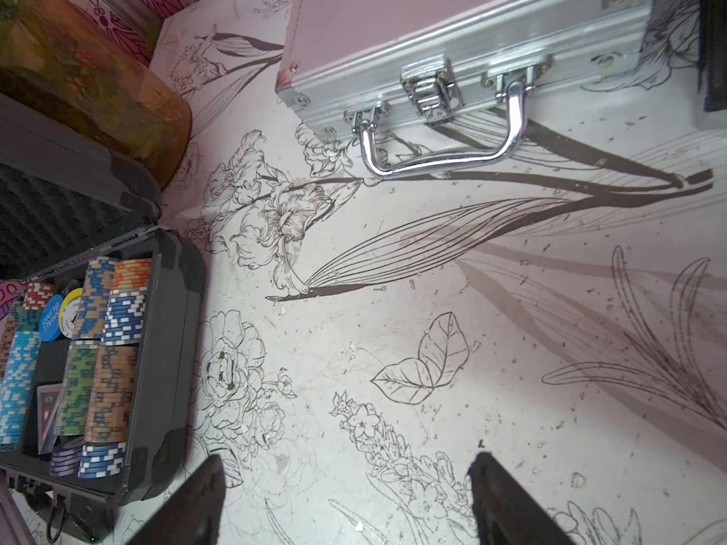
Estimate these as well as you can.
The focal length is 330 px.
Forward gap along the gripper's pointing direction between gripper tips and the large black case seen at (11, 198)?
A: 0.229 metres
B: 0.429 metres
A
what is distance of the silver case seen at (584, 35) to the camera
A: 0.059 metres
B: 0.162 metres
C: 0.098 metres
B
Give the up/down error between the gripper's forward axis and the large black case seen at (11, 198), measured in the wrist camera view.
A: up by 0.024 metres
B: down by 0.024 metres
A
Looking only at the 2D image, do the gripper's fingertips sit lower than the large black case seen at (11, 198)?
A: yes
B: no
A
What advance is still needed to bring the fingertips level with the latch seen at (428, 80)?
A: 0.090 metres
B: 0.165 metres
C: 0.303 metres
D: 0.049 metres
B
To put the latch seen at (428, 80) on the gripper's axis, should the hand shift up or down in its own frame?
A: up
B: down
A
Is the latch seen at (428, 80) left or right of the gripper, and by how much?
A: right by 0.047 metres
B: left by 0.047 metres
A
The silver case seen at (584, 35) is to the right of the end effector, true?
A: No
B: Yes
B
